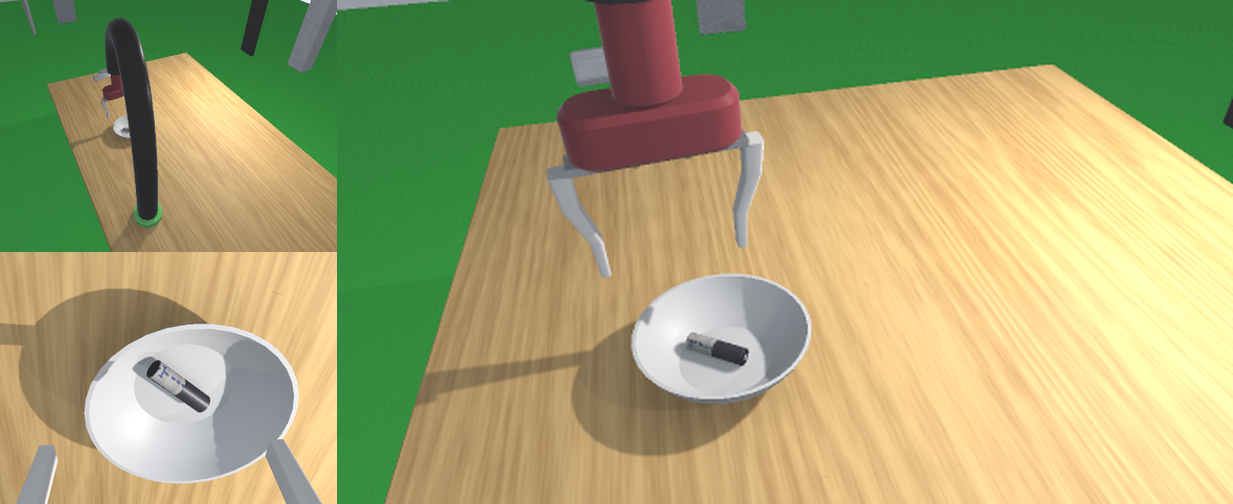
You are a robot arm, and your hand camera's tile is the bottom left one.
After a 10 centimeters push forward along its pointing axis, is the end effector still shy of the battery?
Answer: No.
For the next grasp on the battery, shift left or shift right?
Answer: Right.
